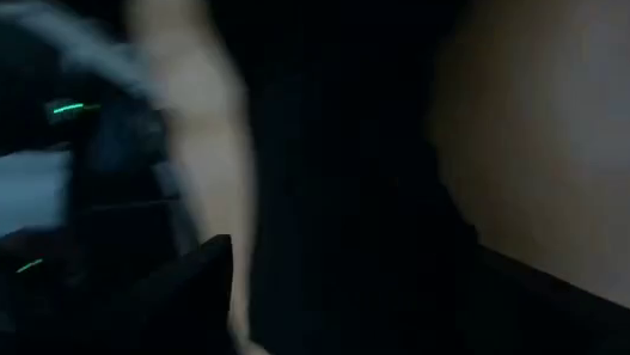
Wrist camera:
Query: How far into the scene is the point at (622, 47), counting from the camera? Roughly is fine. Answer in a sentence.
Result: Seen from the camera, the point at (622, 47) lies at a depth of 13 cm.
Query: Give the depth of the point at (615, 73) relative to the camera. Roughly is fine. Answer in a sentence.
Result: The distance from the camera to the point at (615, 73) is 13 cm.
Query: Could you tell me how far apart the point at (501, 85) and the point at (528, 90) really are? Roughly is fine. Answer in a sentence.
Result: Measured point to point, the point at (501, 85) and the point at (528, 90) are 1 cm apart.
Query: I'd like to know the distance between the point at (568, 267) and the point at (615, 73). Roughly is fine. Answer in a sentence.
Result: Between the point at (568, 267) and the point at (615, 73), the distance is 7 cm.
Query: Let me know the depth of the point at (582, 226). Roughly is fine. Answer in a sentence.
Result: The camera sees the point at (582, 226) at a depth of 14 cm.
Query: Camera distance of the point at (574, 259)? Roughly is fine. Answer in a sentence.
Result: The camera's distance to the point at (574, 259) comes out to 14 cm.
